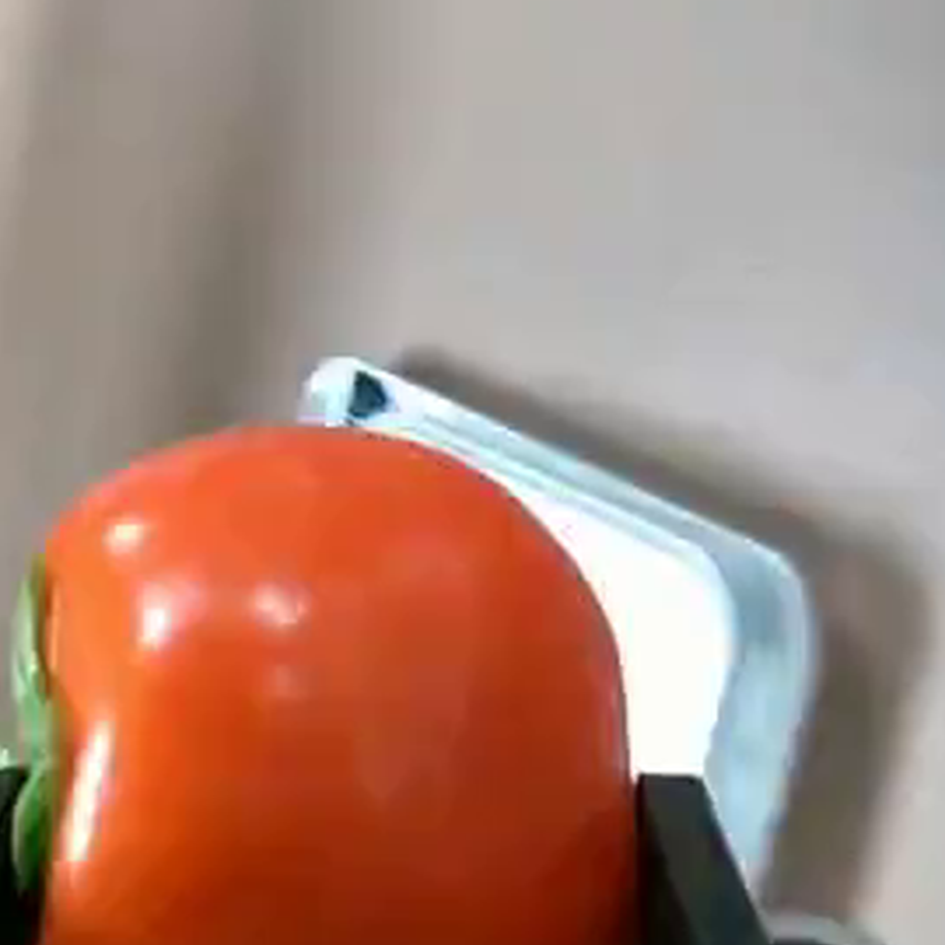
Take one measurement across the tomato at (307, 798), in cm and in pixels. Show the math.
True size ~ 5.4 cm
Edges: (57, 798), (631, 798)
Apparent size = 631 - 57 = 574 px
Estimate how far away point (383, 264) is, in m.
0.443
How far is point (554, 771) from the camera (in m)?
0.125
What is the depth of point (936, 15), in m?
0.293
